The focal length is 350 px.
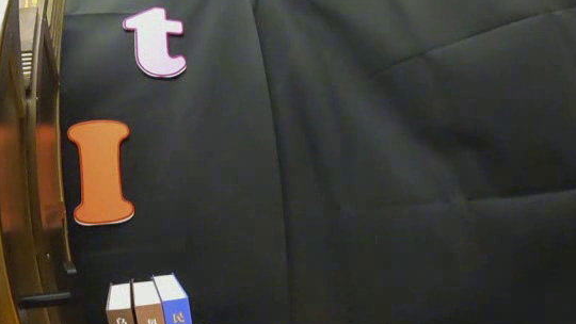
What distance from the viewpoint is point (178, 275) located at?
3.014 ft

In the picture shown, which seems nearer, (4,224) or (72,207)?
(4,224)

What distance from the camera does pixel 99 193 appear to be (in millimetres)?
844

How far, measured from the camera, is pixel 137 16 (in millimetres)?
985

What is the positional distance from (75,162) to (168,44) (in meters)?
0.538

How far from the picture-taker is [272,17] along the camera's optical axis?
1212mm

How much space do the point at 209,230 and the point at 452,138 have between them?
0.727 metres

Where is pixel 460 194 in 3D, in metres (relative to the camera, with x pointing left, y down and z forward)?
(-0.370, 0.067, 0.655)

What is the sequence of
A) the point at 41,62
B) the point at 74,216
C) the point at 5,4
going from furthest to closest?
the point at 74,216 > the point at 41,62 > the point at 5,4

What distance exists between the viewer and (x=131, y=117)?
3.031 feet

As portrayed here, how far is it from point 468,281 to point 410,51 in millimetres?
580

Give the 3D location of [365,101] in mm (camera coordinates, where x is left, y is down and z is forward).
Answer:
(-209, -176, 873)

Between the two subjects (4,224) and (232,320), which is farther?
(232,320)

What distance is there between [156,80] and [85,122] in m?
0.268

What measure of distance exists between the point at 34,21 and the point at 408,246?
2.833ft

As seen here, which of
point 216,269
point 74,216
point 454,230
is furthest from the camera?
point 216,269

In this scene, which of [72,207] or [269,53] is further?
[269,53]

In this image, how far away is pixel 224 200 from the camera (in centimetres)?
101.9

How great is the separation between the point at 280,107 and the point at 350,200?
0.458m

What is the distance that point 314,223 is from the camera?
101.5 cm

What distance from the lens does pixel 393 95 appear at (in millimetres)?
797

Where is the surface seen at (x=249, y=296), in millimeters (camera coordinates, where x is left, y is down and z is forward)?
(105, 487, 1012)

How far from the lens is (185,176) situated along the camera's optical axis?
97.3cm
